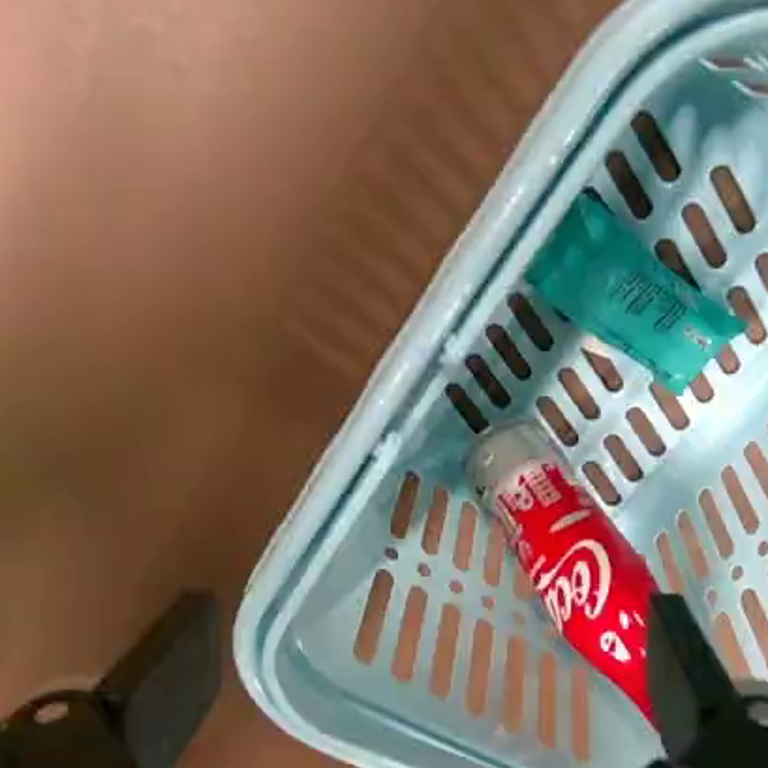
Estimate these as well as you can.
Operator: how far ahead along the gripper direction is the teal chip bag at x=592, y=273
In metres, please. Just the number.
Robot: 0.214
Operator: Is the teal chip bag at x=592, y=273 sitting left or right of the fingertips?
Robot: right
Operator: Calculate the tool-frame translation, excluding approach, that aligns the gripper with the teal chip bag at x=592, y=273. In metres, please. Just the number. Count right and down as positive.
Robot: (0.062, -0.071)
